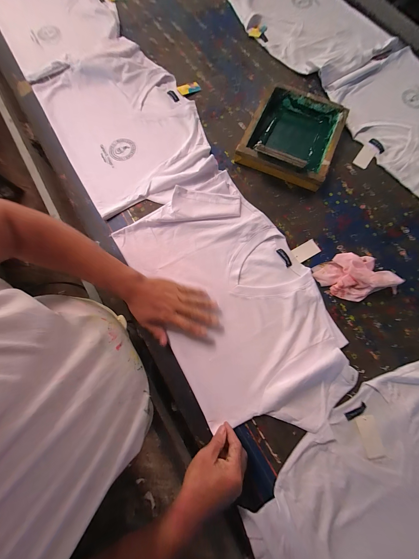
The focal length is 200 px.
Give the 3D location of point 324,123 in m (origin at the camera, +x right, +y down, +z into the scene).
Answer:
(0.338, -0.459, 0.594)

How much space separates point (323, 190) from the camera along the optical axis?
0.54 m

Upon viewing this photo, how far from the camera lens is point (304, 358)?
0.43 m

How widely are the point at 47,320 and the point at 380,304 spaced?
0.66 m

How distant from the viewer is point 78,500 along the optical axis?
195mm

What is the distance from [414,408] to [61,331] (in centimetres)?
68.4

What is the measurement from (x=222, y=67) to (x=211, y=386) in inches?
36.38

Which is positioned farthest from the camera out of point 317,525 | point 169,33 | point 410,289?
point 169,33

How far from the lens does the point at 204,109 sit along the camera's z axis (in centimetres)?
60.0

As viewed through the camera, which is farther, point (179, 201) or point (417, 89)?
point (417, 89)

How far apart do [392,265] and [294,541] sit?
1.993 ft

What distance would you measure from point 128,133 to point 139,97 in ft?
0.48

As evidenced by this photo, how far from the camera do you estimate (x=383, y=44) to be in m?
0.67

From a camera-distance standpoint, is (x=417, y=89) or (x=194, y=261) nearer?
(x=194, y=261)

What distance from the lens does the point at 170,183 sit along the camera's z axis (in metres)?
0.52

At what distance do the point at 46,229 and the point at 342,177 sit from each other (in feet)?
2.34

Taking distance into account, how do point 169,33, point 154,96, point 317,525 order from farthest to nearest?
1. point 169,33
2. point 154,96
3. point 317,525

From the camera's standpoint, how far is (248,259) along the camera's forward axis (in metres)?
0.49

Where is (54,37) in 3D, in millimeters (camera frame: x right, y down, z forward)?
(-516, -804, 669)

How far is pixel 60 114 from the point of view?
1.958 feet

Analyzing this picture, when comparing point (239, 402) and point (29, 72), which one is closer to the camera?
point (239, 402)

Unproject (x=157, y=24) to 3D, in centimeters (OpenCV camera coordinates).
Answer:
(-17.7, -86.7, 68.6)

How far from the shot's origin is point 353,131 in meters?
0.58
